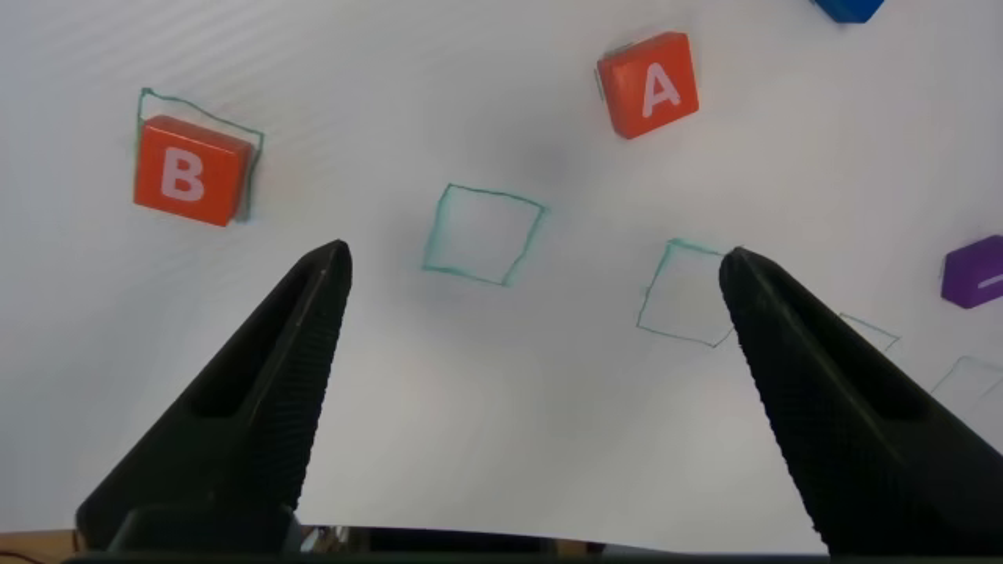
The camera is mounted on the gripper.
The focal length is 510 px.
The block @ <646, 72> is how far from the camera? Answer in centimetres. ~18.2 centimetres.
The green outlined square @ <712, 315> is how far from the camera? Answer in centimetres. ~26.1 centimetres.
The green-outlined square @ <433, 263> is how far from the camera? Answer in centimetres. ~21.9 centimetres.
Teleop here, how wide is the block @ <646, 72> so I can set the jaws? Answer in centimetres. ~3.3 centimetres.
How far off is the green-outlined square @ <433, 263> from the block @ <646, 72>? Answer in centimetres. ~11.2 centimetres.
